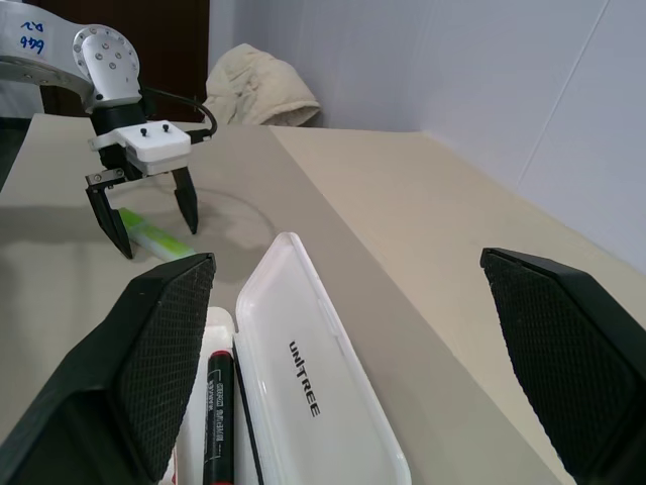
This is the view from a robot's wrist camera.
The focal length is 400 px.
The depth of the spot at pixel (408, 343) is 38.2 cm.
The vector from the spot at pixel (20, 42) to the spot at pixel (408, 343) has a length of 40.5 cm.
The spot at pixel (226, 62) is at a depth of 109.0 cm.
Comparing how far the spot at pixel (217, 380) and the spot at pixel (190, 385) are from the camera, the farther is the spot at pixel (217, 380).
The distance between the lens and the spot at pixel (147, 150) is 30.6 cm.
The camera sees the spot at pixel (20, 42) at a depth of 29.6 cm.
